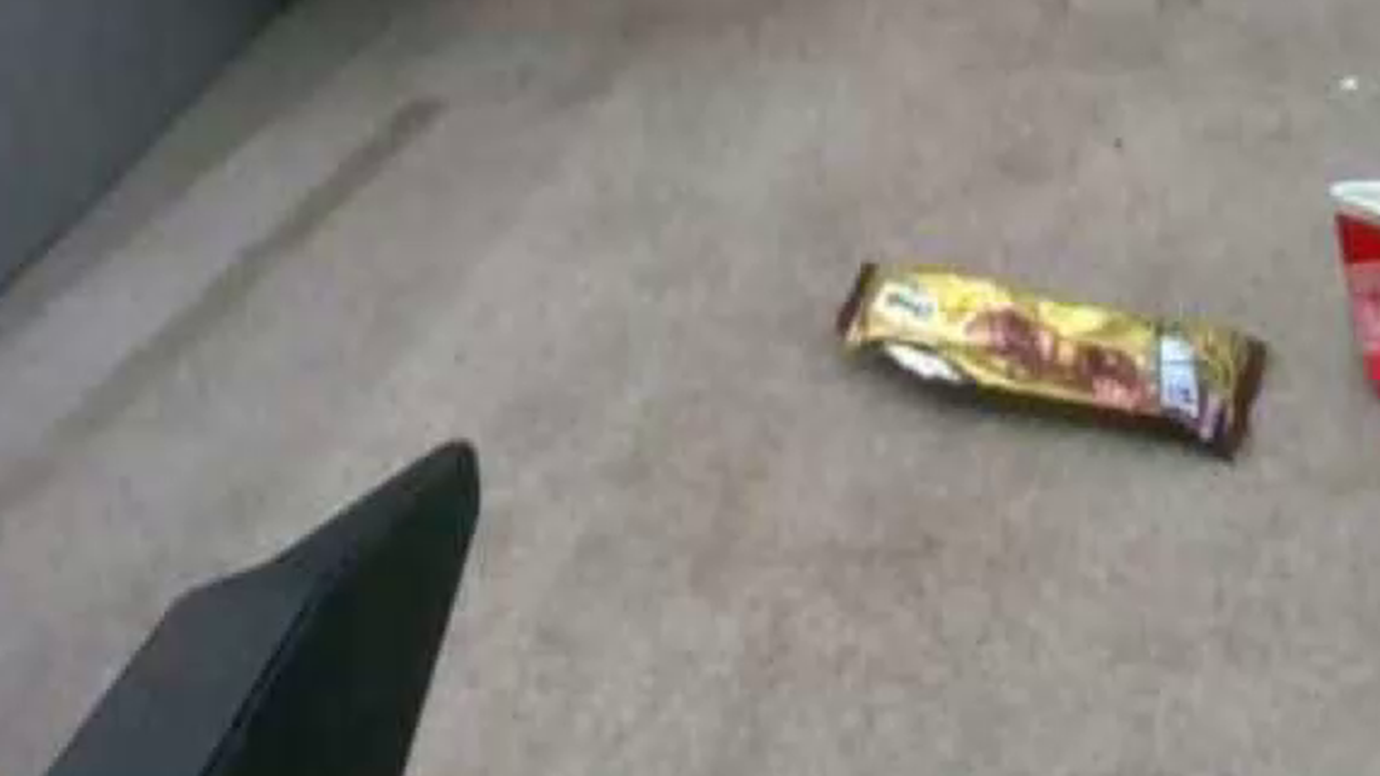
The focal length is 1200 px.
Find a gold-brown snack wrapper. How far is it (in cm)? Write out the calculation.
Pixel: (1187, 378)
Edge pixels: (850, 294), (1253, 399)
Span in pixels = √((1253 − 850)² + (399 − 294)²) = 416 px
Real span ≈ 20.2 cm
Distance from the camera = focal length × real span ÷ span in pixels = 1200 × 20.2 ÷ 416 = 58.3 cm
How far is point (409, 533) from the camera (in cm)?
11.3
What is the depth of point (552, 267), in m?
0.739
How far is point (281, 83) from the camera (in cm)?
104.5
